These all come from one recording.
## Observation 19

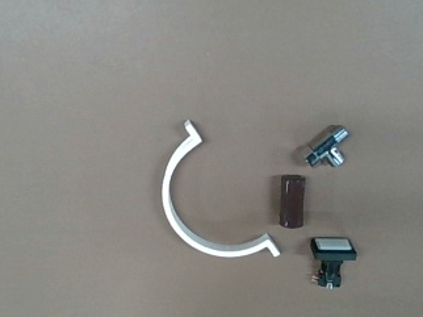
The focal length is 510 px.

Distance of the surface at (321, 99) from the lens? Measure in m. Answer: about 0.618 m
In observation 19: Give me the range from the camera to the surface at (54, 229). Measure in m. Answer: about 0.647 m
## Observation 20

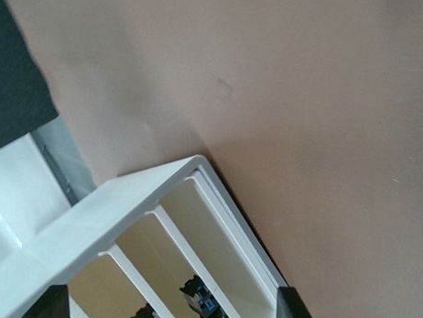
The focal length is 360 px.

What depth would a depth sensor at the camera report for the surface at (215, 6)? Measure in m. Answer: about 0.307 m
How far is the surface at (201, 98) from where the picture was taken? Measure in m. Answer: about 0.391 m
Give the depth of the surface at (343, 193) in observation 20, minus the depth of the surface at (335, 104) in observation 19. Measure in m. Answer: -0.295 m
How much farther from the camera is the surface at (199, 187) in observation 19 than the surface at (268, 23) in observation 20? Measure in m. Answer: 0.357 m
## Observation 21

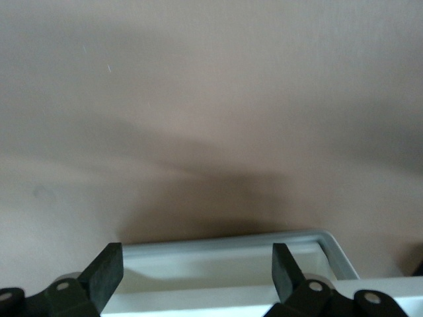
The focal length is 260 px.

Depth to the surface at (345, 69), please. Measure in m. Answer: about 0.227 m
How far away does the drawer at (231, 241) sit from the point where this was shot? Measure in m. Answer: about 0.311 m
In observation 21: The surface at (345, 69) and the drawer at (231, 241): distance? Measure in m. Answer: about 0.220 m
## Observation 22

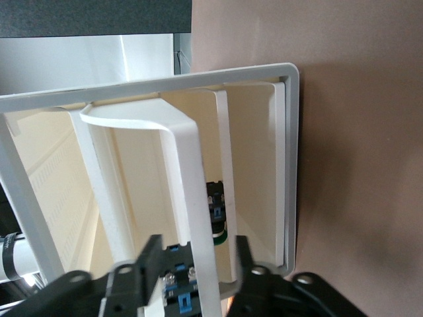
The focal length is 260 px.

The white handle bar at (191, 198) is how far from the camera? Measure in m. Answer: about 0.126 m
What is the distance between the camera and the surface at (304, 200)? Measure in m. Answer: about 0.310 m
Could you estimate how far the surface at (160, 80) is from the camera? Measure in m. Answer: about 0.226 m
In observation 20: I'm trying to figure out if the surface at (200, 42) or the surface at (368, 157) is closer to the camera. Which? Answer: the surface at (368, 157)
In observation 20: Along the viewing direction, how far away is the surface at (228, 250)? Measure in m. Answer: about 0.497 m
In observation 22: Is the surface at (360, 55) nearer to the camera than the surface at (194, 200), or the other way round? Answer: the surface at (194, 200)
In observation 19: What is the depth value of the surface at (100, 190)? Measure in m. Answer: about 0.637 m
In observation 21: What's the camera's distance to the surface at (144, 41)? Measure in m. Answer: about 0.221 m
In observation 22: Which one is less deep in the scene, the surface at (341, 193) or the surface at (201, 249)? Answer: the surface at (201, 249)
